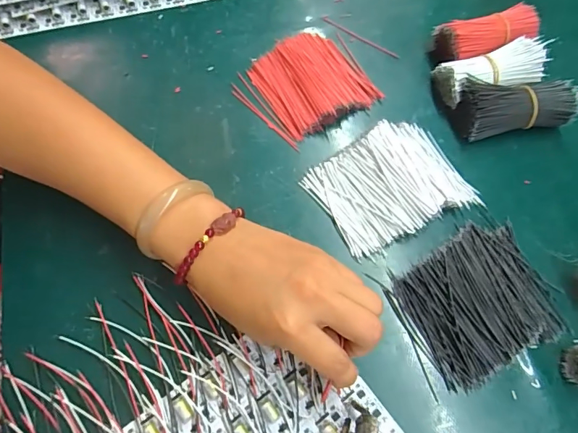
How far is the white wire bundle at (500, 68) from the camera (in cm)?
37.1
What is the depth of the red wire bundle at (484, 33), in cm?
38.8
